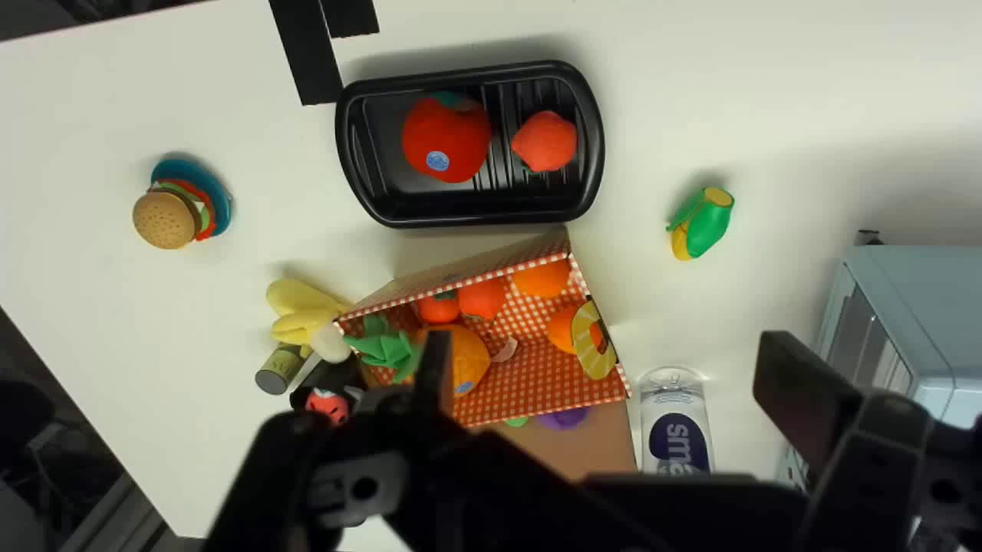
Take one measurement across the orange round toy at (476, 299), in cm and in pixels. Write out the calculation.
Physical size ≈ 4.9 cm
Edges: (458, 299), (505, 299)
Size in the image = 505 − 458 = 47 px
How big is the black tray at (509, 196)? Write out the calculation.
Physical size ≈ 26.1 cm
Edges: (341, 163), (602, 136)
Size in the image = √((602 − 341)² + (163 − 136)²) = 262 px
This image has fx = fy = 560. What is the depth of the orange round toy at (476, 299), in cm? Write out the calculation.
Depth = focal length × physical size / size in the image = 560 × 4.9 / 47 = 58.4 cm
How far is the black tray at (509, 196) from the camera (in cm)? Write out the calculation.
Depth = focal length × physical size / size in the image = 560 × 26.1 / 262 = 55.8 cm
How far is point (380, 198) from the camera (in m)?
0.595
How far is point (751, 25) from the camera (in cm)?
45.0
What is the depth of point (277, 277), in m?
0.706
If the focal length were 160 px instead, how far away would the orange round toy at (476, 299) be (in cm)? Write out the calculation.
Depth = focal length × physical size / size in the image = 160 × 4.9 / 47 = 16.7 cm
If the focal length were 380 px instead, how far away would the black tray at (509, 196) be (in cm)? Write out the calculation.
Depth = focal length × physical size / size in the image = 380 × 26.1 / 262 = 37.9 cm
